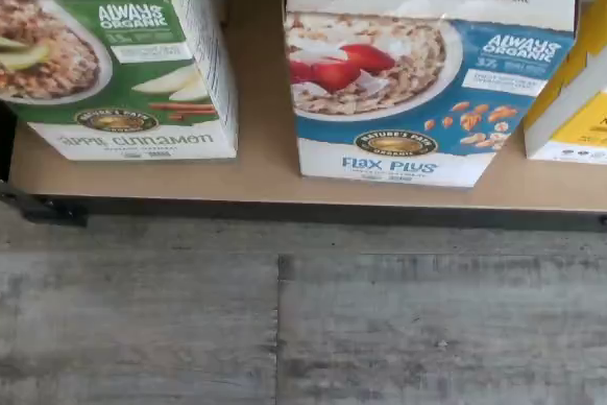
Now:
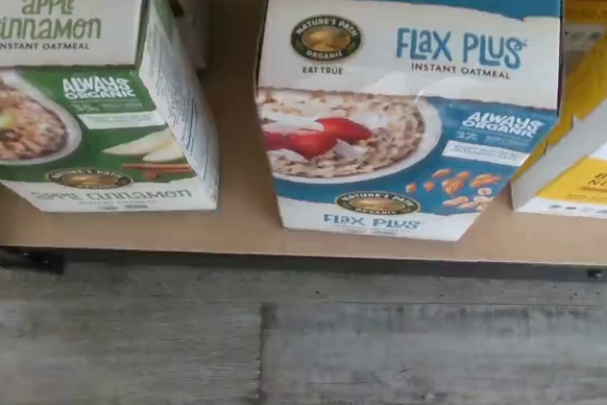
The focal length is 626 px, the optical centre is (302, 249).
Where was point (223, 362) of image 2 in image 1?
[242, 312]
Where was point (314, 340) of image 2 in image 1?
[330, 291]
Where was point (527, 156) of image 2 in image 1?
[544, 84]
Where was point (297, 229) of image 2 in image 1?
[315, 176]
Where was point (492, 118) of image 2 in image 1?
[512, 41]
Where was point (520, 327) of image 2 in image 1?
[532, 277]
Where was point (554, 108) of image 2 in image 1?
[571, 30]
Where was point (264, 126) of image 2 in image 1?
[290, 55]
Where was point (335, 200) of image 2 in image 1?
[354, 141]
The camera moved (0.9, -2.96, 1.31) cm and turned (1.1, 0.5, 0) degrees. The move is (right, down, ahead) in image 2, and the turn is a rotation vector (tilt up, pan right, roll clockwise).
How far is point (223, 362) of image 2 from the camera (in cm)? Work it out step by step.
In image 1: (242, 312)
Lens distortion: small
Without the rotation = (242, 312) rotated by (-1.1, -0.5, 0) degrees = (236, 324)
Shift in y = 324 − 362 = -38 px
Pixels from centre = 324 − 249 = 75 px
Depth = (focal length × move down − pixels from centre × move ahead) ÷ shift = (626 × (-2.96) − 75 × 1.31) ÷ (-38) = (-1852.96 − 98.25) ÷ (-38) = -1951.21 ÷ (-38) = 51.3 cm
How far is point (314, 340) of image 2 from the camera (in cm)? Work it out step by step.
In image 1: (330, 291)
Lens distortion: small
Without the rotation = (330, 291) rotated by (-1.1, -0.5, 0) degrees = (325, 303)
Shift in y = 303 − 340 = -37 px
Pixels from centre = 303 − 249 = 54 px
Depth = (focal length × move down − pixels from centre × move ahead) ÷ shift = (626 × (-2.96) − 54 × 1.31) ÷ (-37) = (-1852.96 − 70.74) ÷ (-37) = -1923.7 ÷ (-37) = 52.0 cm
